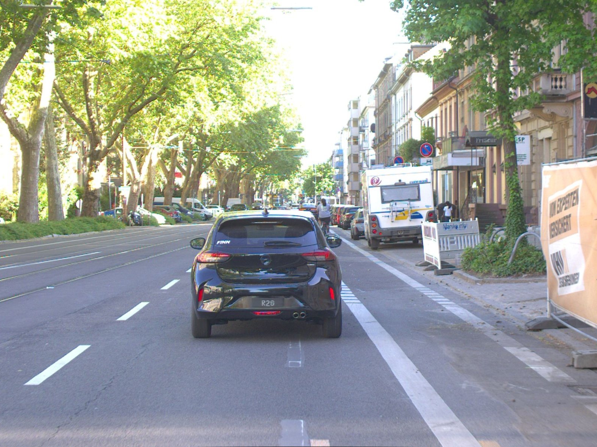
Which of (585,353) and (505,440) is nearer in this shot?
(505,440)

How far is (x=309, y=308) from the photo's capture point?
44.0 feet

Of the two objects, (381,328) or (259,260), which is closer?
(259,260)

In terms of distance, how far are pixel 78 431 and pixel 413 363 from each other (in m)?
4.64

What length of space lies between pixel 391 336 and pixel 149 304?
5.45m

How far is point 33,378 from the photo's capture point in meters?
11.3

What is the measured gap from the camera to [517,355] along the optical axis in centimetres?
1331

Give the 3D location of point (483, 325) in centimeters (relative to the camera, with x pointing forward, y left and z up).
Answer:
(1644, -238, -130)

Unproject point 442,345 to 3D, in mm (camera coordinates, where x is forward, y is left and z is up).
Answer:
(14052, -1585, -1337)

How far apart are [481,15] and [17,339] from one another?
1228 centimetres

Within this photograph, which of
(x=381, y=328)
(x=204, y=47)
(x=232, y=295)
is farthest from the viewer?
(x=204, y=47)

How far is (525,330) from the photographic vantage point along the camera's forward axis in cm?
1597

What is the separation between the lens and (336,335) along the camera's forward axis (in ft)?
45.7

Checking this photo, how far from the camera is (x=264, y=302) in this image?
44.2ft

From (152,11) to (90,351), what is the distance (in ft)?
176

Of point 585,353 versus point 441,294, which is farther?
point 441,294

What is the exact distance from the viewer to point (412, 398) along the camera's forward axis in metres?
10.2

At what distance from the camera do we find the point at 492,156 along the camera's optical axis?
6148cm

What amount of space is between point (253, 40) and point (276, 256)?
61821 mm

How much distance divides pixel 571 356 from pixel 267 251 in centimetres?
335

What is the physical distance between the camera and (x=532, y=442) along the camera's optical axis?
8.39 m

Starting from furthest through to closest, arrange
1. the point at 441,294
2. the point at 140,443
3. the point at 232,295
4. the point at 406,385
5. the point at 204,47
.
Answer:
the point at 204,47
the point at 441,294
the point at 232,295
the point at 406,385
the point at 140,443

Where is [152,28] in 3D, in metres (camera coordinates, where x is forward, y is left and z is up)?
(68.83, 7.90, 10.44)
